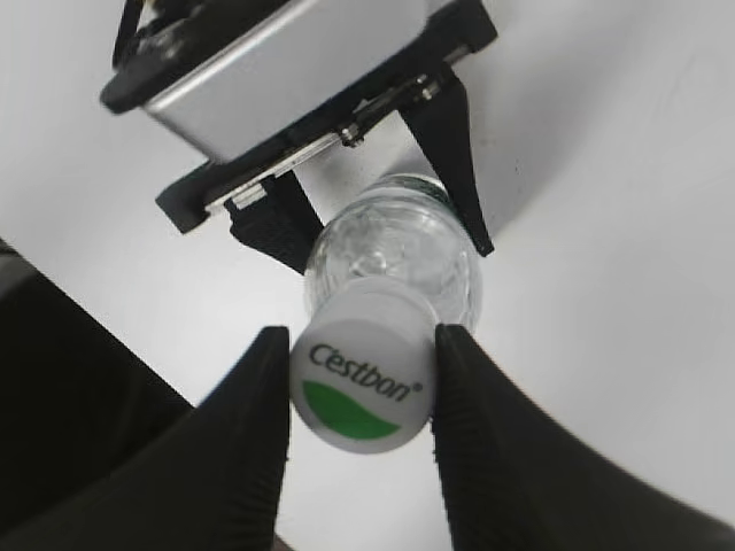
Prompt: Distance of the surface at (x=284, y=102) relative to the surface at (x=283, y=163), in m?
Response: Around 0.087 m.

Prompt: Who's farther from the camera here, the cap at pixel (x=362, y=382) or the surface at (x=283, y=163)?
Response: The surface at (x=283, y=163).

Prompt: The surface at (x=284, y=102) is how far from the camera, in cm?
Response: Around 13.1 cm.

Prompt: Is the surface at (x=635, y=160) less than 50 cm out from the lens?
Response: Yes.

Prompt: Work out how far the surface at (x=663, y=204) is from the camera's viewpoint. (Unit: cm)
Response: Around 26.2 cm.

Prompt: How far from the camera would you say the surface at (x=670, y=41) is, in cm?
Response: Around 24.5 cm.

